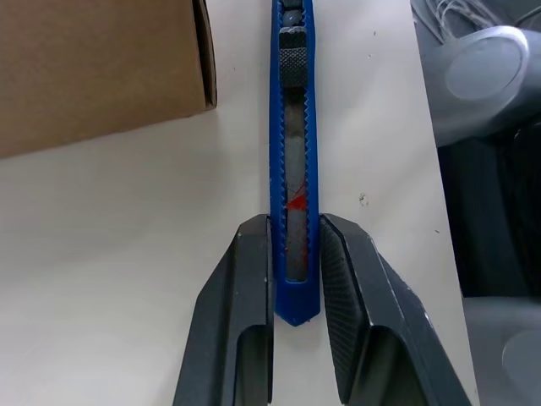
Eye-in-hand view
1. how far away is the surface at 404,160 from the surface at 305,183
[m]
0.039 meters
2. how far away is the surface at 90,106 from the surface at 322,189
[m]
0.073 meters
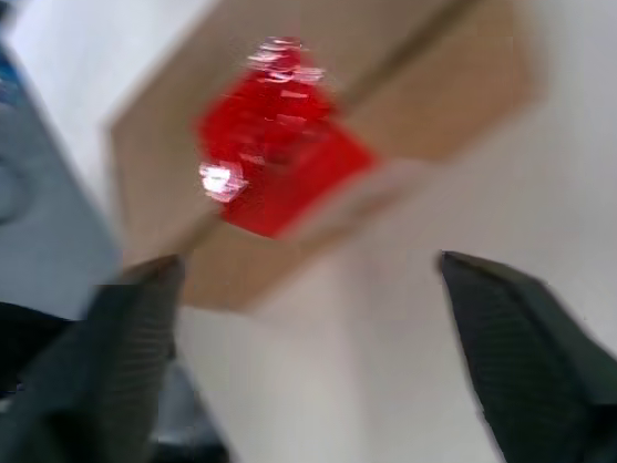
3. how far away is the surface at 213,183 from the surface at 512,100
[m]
0.108 meters
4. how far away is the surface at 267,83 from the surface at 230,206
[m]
0.042 meters
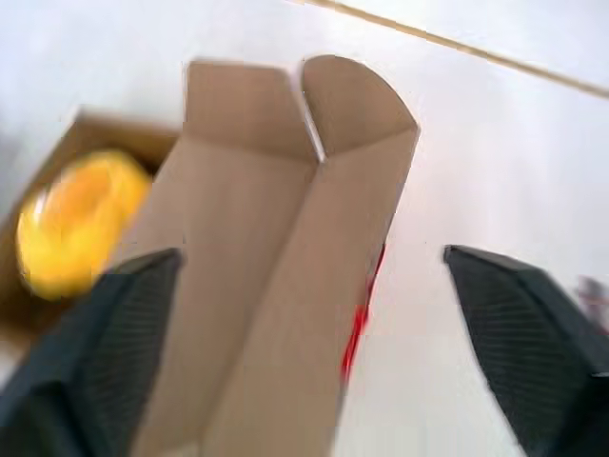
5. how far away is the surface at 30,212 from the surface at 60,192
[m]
0.019 meters
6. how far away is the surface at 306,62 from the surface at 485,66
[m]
0.167 meters
